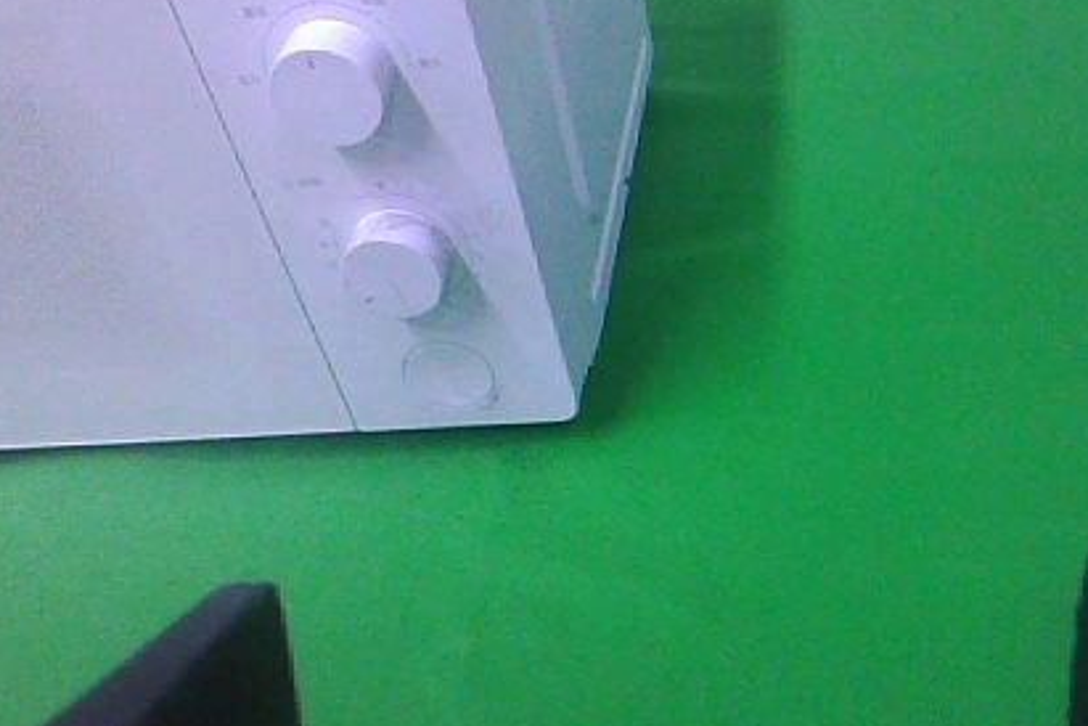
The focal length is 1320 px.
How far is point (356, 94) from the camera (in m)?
0.411
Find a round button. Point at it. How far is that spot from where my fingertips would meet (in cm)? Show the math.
Where the fingertips would meet: at (657, 658), depth ≈ 12.0 cm
Round button: at (332, 70), depth ≈ 40.7 cm
Ahead = object depth - fingertip depth = 40.7 - 12.0 = 28.7 cm
Right of the fingertips ≈ -9.9 cm
Down from the fingertips ≈ -10.6 cm
Distance = √(ahead² + right² + down²) = √(28.7² + (-9.9)² + (-10.6)²) = 32.2 cm
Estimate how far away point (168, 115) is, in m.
0.444
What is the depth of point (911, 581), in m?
0.463
